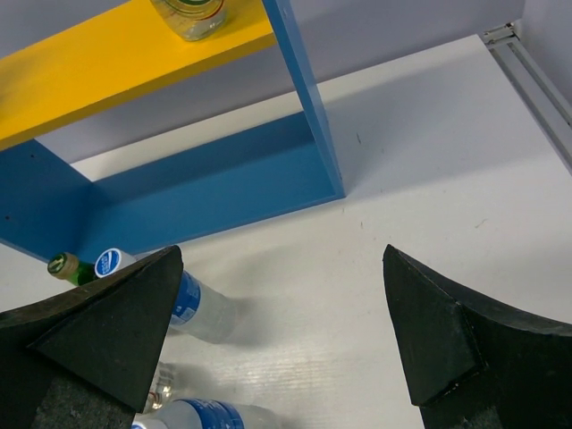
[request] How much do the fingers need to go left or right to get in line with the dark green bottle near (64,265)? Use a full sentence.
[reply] Seen from the wrist camera, the dark green bottle near (64,265) is offset from the fingertips by 23.7 cm left.
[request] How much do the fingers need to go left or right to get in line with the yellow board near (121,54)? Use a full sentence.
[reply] Seen from the wrist camera, the yellow board near (121,54) is offset from the fingertips by 18.2 cm left.
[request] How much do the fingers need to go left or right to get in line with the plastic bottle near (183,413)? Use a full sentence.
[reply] Seen from the wrist camera, the plastic bottle near (183,413) is offset from the fingertips by 7.7 cm left.
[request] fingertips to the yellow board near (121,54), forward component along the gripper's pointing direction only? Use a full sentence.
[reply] The remaining forward travel before the fingers are even with the yellow board near (121,54) is 29.1 cm.
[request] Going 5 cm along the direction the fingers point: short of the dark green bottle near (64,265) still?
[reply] Yes.
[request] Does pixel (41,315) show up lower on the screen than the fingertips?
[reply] Yes.
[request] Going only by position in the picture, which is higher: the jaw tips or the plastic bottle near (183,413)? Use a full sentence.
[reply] In the picture, the jaw tips appear higher than the plastic bottle near (183,413).
